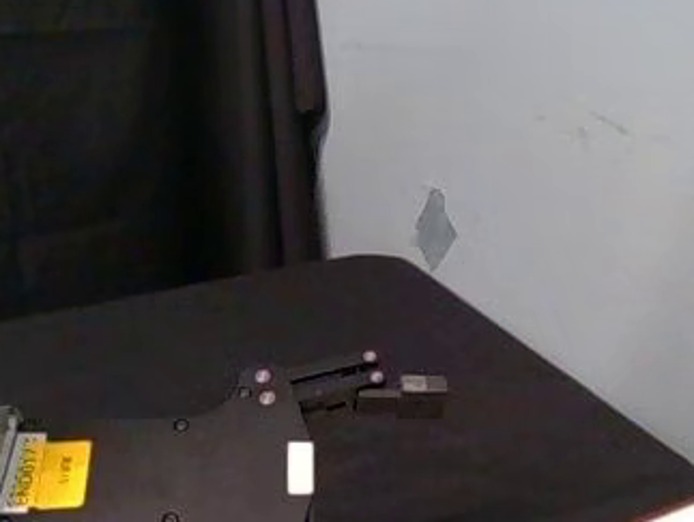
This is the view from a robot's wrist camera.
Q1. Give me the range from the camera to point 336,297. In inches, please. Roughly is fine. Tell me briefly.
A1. Measured from the camera, point 336,297 is 28 in away.

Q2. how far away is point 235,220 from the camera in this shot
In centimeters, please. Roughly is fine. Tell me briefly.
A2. Point 235,220 is at a depth of 92 cm.

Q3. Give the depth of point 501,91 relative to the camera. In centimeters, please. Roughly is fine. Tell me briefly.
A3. Seen from the camera, point 501,91 lies at a depth of 59 cm.

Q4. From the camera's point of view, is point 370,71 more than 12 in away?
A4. Yes.

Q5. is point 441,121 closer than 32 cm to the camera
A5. No.

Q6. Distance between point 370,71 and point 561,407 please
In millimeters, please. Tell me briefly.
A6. Measured point to point, point 370,71 and point 561,407 are 378 mm apart.

